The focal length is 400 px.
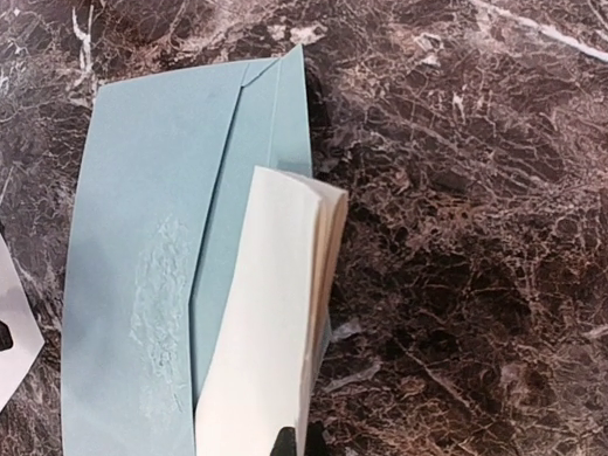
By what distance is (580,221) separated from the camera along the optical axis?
0.402ft

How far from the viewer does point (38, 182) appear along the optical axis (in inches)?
8.12

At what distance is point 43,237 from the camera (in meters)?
0.20

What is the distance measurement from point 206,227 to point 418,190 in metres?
0.09

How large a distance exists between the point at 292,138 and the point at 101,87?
12.8 centimetres

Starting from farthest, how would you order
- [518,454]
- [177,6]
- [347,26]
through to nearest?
[177,6], [347,26], [518,454]

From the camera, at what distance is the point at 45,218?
19.9cm

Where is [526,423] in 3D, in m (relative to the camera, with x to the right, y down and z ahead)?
(0.080, 0.069, 0.116)

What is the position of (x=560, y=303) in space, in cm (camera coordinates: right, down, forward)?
(9.1, 2.6, 12.1)

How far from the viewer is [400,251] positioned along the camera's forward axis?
0.14 meters

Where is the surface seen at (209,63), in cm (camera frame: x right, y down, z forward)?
(-4.5, -8.0, 18.0)

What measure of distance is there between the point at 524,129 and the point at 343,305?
0.10 metres

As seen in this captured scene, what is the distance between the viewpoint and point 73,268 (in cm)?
18.4

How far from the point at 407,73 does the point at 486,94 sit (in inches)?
1.30

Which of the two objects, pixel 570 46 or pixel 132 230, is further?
pixel 132 230

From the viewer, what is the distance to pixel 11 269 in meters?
0.20

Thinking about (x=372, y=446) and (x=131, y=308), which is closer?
(x=372, y=446)

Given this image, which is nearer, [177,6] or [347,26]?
[347,26]

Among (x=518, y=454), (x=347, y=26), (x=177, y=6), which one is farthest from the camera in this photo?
(x=177, y=6)

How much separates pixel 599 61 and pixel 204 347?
20.5 cm

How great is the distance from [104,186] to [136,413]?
0.11 metres

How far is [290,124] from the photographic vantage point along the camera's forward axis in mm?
160

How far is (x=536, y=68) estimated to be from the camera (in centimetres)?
13.5
